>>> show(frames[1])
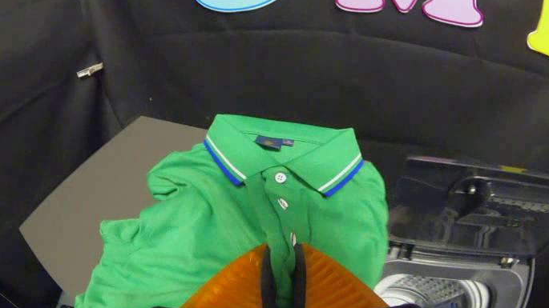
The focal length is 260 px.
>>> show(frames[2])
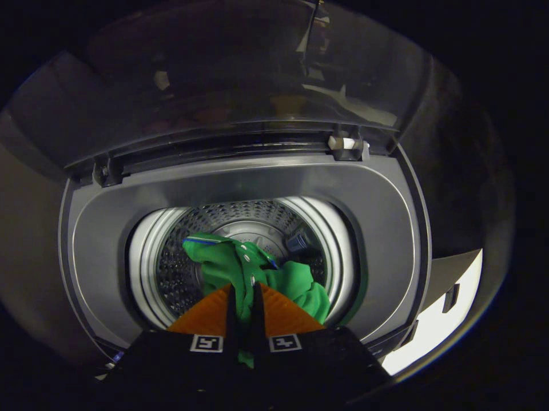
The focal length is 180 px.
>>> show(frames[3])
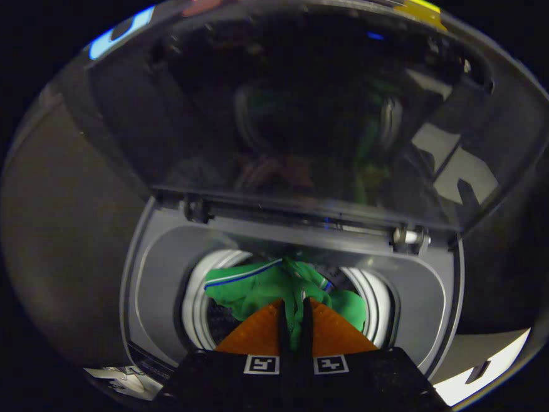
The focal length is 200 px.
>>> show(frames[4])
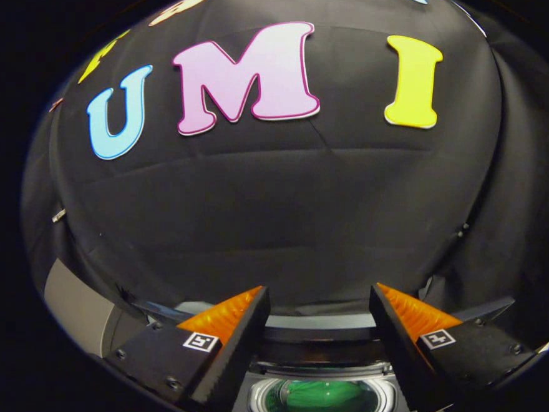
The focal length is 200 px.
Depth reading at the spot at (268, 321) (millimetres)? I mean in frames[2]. 82 mm
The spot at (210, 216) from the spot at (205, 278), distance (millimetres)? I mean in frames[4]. 168 mm
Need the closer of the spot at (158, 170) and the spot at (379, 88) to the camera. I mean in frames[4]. The spot at (379, 88)
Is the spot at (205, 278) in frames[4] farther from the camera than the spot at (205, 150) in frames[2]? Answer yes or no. Yes
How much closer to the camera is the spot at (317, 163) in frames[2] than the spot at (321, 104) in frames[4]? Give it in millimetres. 38 mm
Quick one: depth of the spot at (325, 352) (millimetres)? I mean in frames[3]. 67 mm
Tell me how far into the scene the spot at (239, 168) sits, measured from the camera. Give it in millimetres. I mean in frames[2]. 126 mm
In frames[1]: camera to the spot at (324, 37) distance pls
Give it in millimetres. 625 mm
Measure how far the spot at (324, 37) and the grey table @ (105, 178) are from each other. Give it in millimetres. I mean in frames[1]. 642 mm
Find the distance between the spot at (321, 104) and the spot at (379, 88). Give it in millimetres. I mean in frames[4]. 69 mm
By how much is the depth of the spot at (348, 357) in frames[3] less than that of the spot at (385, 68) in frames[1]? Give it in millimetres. 573 mm
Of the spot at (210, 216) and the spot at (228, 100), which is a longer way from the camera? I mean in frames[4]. The spot at (210, 216)
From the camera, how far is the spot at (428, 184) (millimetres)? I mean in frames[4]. 218 mm
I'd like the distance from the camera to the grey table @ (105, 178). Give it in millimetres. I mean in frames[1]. 351 mm
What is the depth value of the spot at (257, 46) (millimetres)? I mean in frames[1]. 710 mm
